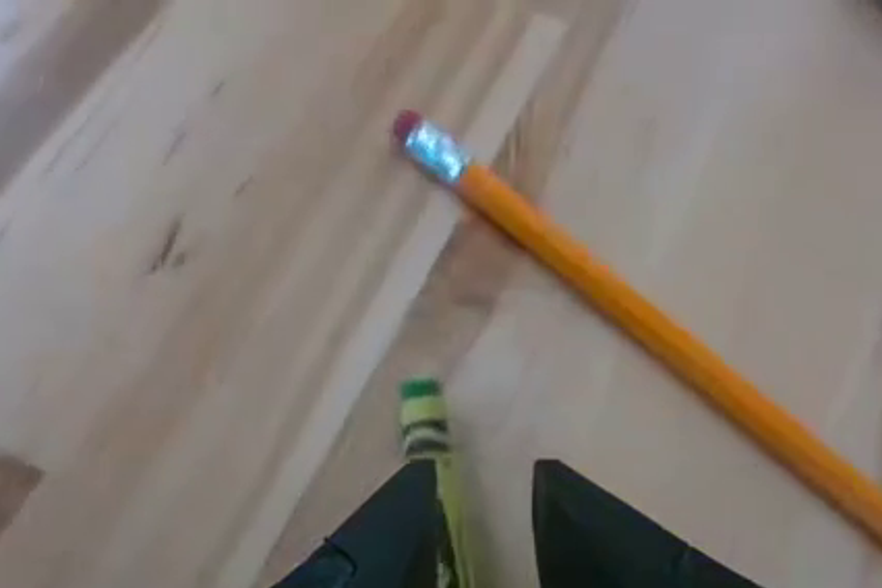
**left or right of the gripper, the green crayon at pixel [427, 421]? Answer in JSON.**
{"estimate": "left"}

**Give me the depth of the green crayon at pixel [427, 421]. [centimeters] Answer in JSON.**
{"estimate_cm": 13.4}

